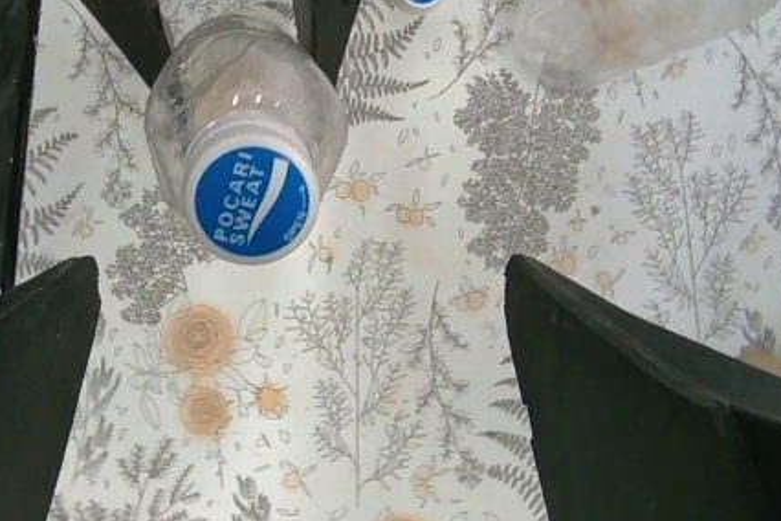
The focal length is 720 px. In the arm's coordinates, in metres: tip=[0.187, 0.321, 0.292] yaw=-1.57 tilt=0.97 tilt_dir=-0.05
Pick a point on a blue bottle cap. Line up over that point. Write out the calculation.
Blue bottle cap: pixel (252, 189)
Going straight down, the gripper lands at: (274, 257)
Error right in the picture: about -0.010 m
Error up in the picture: about 0.017 m
Picture right, in the arm's axes = (cos(yaw), sin(yaw)) = (cos(-1.57), sin(-1.57)) = (0.001, -1.000)
Picture up, in the arm's axes = (-sin(yaw), cos(yaw)) = (1.000, 0.001)
Move = error right * picture right + error up * picture up = -0.010 * (0.001, -1.000) + 0.017 * (1.000, 0.001) = (0.017, 0.010) m
Target = tip + move = (0.187, 0.321) + (0.017, 0.010) = (0.204, 0.331) m
Distance to move = sqrt(0.017^2 + 0.010^2) = 0.01972 m
Lined up already (within 0.02 m)? 0.01972 < 0.02, so yes
